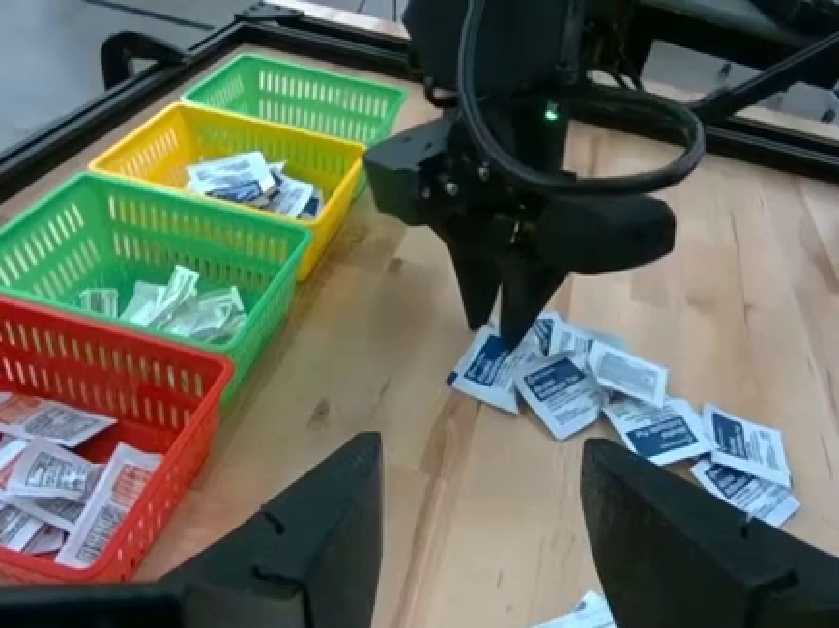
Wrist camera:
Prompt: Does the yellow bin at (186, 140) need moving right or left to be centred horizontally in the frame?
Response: right

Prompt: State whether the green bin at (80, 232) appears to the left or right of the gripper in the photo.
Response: left

